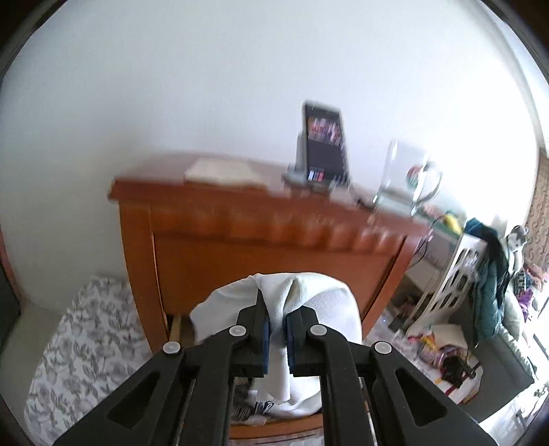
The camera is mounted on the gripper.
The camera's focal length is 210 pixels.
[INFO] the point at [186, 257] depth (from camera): 26.5 cm
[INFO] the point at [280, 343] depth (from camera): 9.3 cm
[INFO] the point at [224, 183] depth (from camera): 21.7 cm
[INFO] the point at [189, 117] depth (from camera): 48.6 cm
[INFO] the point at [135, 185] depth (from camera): 19.1 cm
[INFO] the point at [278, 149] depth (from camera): 57.0 cm
